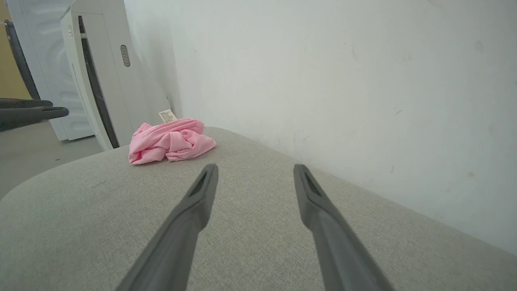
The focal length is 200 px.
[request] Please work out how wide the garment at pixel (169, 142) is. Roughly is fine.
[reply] 77 mm
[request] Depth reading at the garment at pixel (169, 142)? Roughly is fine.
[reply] 390 mm
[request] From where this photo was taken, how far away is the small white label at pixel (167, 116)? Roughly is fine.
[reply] 401 mm
